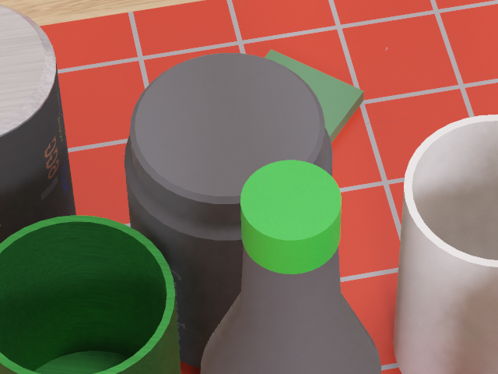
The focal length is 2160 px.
**Question:** Determine whether pixel (192, 234) is positioned at a distance of less than 150 centimetres from the camera.
**Answer:** Yes

**Question:** distance camera pixel (94, 338)
**Answer:** Approximately 87.4 centimetres

**Question:** Taking depth into account, what's the distance between pixel (391, 229) and pixel (485, 326)?
**Answer:** Approximately 11.8 centimetres

**Question:** Report the depth value at pixel (5, 187).
**Answer:** Approximately 84.4 centimetres

**Question:** Compared with pixel (276, 367), is pixel (391, 229) farther from the camera?
**Answer:** Yes

**Question:** please estimate depth for pixel (345, 236)
**Answer:** Approximately 91.9 centimetres

**Question:** Please report the distance between the lens and pixel (485, 326).
**Answer:** Approximately 81.1 centimetres

